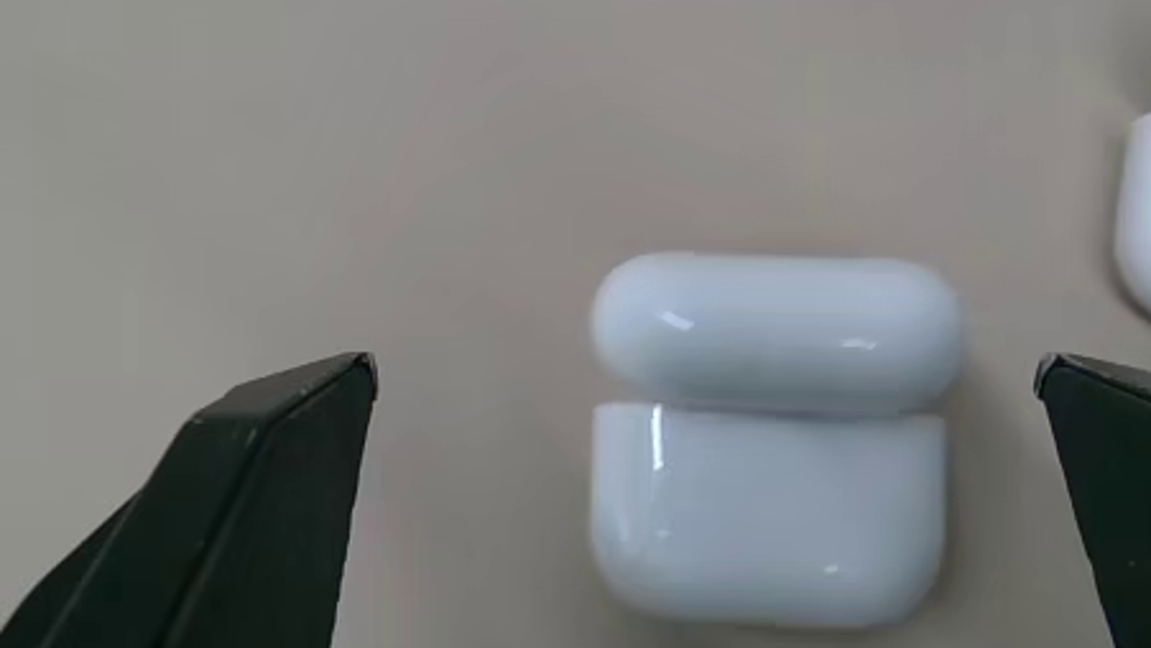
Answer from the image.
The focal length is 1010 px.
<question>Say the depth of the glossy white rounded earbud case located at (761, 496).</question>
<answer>0.125 m.</answer>
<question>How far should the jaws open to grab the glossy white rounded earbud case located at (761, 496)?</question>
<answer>0.045 m.</answer>
